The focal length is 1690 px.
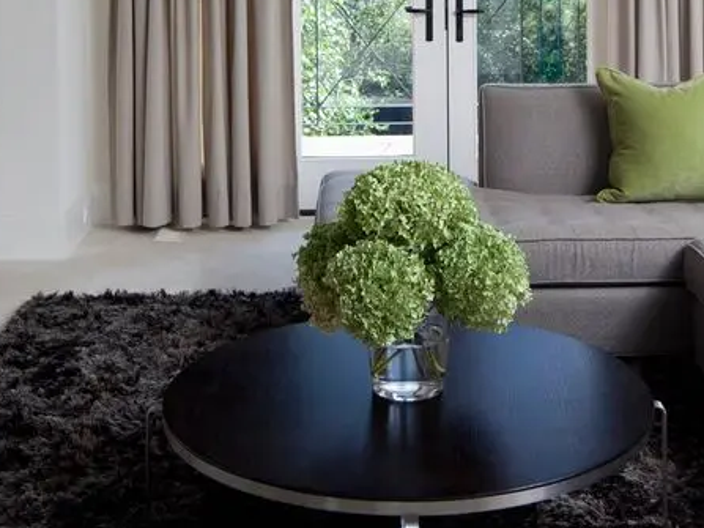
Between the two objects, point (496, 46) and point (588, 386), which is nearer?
point (588, 386)

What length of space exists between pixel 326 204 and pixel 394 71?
7.24 feet

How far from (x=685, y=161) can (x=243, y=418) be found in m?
2.27

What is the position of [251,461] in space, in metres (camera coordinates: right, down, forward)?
(-0.17, 0.32, 2.81)

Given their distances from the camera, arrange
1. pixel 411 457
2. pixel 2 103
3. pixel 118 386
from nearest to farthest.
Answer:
1. pixel 411 457
2. pixel 118 386
3. pixel 2 103

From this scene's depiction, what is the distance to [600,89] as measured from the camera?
5.17 meters

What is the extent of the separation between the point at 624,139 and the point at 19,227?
7.81 feet

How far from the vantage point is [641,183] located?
4.91 m

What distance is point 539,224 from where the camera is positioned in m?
4.57

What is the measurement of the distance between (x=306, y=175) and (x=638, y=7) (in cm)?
154

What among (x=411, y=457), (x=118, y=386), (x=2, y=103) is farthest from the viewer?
(x=2, y=103)

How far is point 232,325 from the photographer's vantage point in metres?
5.12

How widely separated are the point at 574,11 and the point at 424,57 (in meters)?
0.64

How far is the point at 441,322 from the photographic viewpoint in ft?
10.2

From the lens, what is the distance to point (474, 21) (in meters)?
6.92

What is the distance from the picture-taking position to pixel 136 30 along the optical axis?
6.69 meters

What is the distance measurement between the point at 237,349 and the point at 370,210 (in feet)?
2.04

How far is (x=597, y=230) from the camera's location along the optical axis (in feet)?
14.8

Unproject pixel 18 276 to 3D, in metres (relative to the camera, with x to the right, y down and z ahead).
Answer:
(-1.16, 0.04, 5.93)

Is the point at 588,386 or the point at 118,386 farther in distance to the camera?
the point at 118,386

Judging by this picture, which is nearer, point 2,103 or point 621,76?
point 621,76

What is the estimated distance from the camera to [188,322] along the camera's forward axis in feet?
16.9

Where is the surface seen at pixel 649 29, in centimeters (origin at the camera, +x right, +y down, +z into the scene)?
(118, -93, 667)
